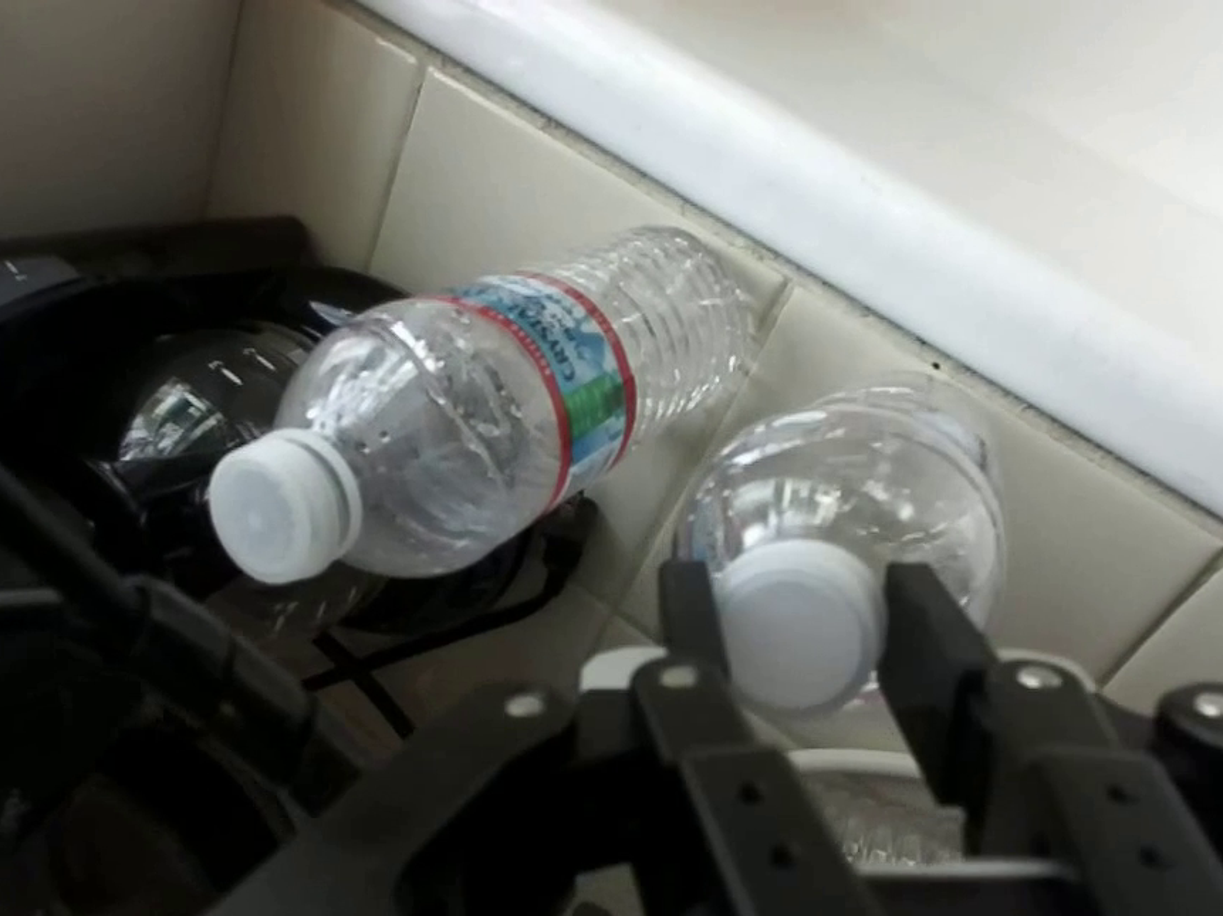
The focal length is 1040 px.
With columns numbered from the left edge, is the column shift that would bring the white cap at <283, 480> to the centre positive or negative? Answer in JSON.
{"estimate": "positive"}
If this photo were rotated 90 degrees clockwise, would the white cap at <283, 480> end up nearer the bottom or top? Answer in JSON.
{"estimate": "top"}
